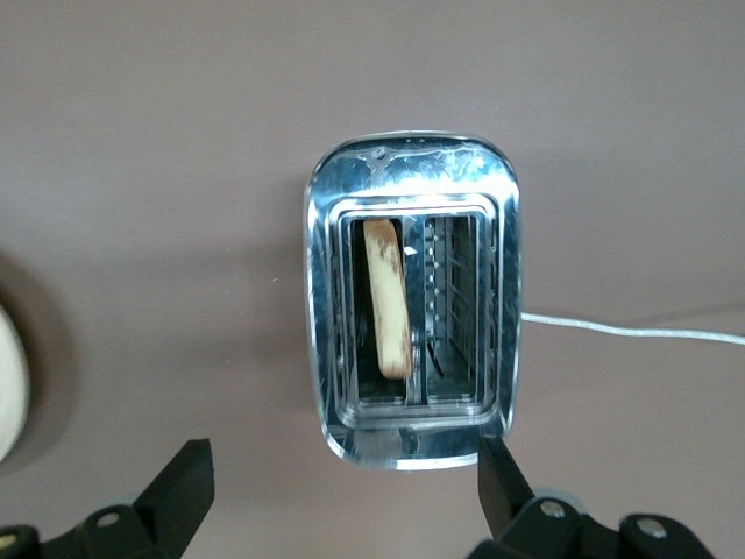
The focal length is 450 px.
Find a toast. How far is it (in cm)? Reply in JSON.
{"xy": [388, 297], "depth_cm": 29.4}
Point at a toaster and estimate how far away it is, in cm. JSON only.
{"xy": [408, 172], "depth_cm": 30.3}
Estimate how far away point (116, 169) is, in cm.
47.8
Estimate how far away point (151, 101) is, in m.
0.465
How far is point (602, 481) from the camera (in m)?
0.549
